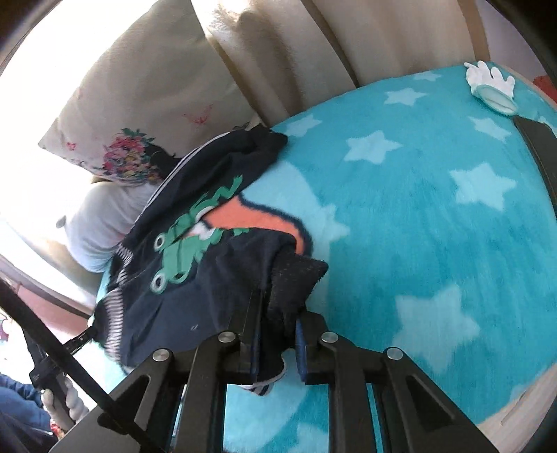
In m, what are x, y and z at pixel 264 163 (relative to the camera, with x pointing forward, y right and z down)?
(0.256, -0.014, -0.094)

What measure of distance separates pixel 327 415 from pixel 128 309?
29.8 centimetres

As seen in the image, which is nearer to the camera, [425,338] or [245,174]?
[425,338]

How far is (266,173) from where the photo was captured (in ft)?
0.83

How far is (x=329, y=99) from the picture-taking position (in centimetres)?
29.0

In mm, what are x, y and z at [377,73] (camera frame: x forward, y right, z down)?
(248, 173, -278)

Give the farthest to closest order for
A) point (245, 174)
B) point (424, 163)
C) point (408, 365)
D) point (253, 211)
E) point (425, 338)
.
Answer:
point (245, 174) → point (253, 211) → point (424, 163) → point (425, 338) → point (408, 365)

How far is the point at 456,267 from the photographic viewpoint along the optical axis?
0.332 ft

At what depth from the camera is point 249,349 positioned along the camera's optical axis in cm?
7.0

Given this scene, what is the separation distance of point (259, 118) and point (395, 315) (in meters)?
0.34

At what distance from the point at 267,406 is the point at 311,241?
13.7 cm

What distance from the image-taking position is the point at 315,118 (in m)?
0.26

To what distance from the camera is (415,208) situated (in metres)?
0.14

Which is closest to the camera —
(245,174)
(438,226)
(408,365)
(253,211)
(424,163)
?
(408,365)

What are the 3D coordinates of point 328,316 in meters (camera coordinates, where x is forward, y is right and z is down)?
(0.137, 0.037, 0.053)

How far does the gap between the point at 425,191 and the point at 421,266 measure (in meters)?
0.06

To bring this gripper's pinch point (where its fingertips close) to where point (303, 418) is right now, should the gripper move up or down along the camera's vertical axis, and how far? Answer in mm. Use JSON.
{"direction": "down", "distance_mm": 86}

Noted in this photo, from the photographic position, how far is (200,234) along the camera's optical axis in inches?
10.08

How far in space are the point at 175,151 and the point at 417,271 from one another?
13.33 inches

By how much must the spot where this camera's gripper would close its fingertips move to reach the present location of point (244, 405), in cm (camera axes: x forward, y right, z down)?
(0.2, -2.6, 9.5)

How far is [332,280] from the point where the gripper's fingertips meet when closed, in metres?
0.04

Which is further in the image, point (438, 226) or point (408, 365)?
point (438, 226)

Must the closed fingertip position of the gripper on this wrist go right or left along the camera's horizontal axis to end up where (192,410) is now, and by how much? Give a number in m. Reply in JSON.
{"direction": "left", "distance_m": 0.023}

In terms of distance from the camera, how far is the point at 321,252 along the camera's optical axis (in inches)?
6.48

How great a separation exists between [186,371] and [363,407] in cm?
5.9

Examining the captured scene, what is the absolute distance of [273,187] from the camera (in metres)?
0.23

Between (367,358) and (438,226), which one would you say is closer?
(367,358)
